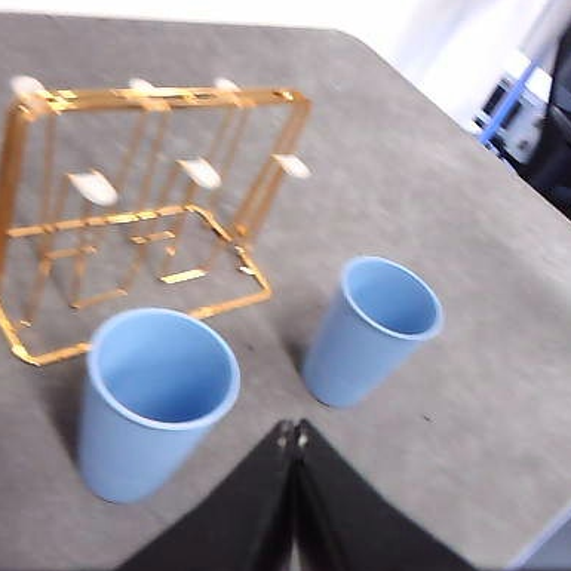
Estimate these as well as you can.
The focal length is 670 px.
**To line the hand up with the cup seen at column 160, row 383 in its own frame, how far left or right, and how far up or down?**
It's 8.3 cm to the left and 12.2 cm down.

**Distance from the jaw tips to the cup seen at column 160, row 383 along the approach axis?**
Approximately 26.6 cm.

